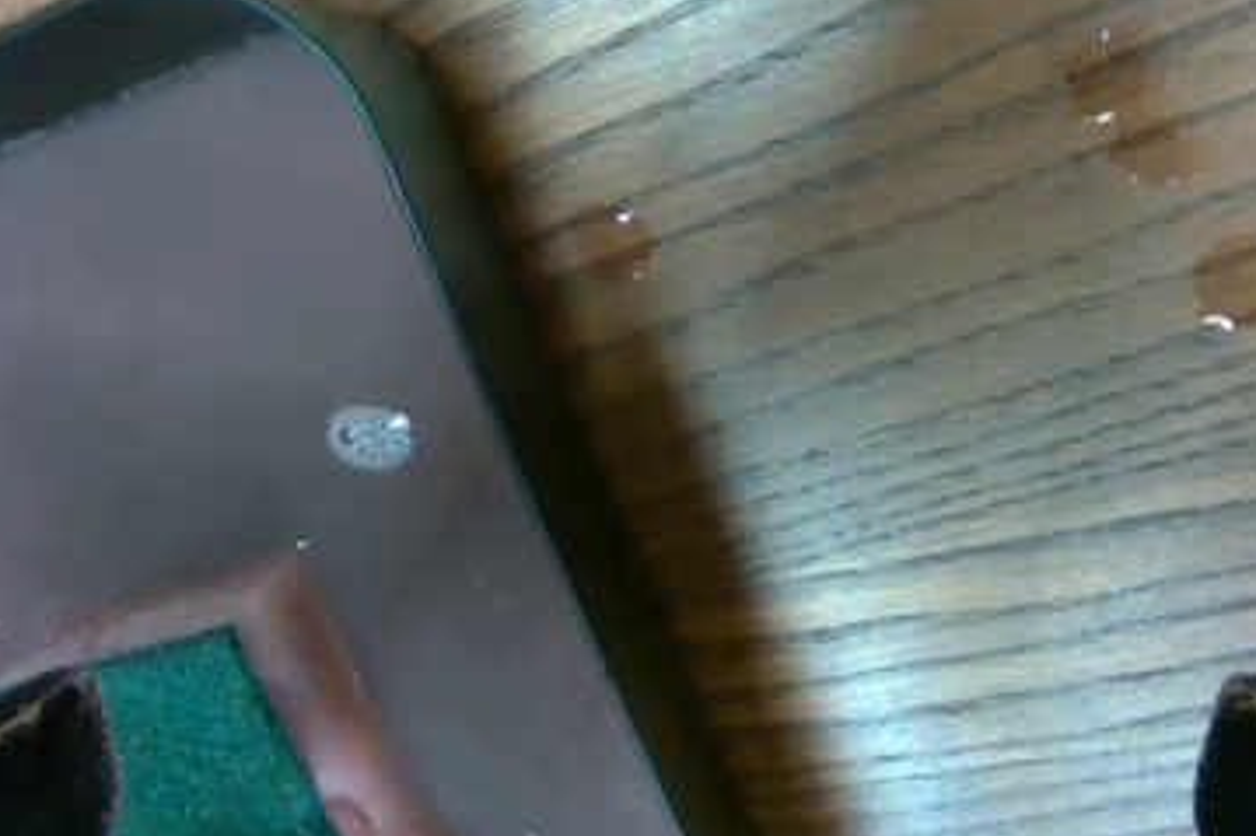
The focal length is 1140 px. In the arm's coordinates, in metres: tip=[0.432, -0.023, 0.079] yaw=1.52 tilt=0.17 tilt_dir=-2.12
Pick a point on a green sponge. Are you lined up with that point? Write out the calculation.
Green sponge: at (222, 816)
Going straight down, the gripper lands at: (734, 360)
Offset right in the image: about -0.090 m
Offset up in the image: about -0.092 m
Image right, in the arm's axes = (cos(yaw), sin(yaw)) = (cos(1.52), sin(1.52)) = (0.051, 0.999)
Image up, in the arm's axes = (-sin(yaw), cos(yaw)) = (-0.999, 0.051)
Move = offset right * image right + offset up * image up = -0.090 * (0.051, 0.999) + (-0.092) * (-0.999, 0.051) = (0.087, -0.095) m
New position = tip + move = (0.432, -0.023) + (0.087, -0.095) = (0.519, -0.118) m
Distance to move = sqrt(0.087^2 + (-0.095)^2) = 0.129 m
Lined up (within 0.02 m)? 0.129 >= 0.02, so no
